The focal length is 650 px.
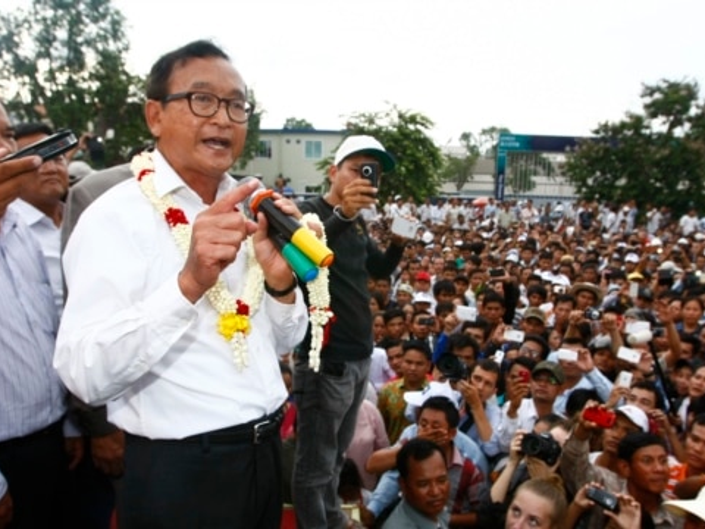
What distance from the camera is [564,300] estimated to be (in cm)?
682

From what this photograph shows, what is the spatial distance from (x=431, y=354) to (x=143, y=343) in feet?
14.1

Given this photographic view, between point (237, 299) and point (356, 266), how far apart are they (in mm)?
1434

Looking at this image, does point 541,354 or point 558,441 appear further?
point 541,354

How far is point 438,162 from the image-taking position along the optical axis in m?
18.2

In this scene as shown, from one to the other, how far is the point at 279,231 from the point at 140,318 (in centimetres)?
38

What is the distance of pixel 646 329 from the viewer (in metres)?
5.38

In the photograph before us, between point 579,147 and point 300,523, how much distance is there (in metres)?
23.4

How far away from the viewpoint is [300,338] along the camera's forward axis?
1890 millimetres

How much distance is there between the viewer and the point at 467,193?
1877 inches

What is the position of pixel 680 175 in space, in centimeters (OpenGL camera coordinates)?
(1125, 304, -2217)

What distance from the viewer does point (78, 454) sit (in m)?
2.27

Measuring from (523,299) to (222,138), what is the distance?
777cm

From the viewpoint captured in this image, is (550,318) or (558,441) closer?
(558,441)

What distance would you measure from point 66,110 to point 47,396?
3281 cm

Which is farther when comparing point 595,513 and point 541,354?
point 541,354

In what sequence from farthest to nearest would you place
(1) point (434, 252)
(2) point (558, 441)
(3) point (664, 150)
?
(3) point (664, 150) > (1) point (434, 252) > (2) point (558, 441)

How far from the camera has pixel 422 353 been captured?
15.5ft

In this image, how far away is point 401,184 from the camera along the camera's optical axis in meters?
17.2

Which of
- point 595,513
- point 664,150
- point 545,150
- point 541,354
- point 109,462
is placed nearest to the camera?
point 109,462

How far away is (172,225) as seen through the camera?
5.20 feet

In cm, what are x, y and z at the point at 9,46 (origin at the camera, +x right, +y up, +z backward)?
(-1675, 1066, -3215)

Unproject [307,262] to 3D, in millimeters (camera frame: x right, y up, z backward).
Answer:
(-102, 5, -1499)
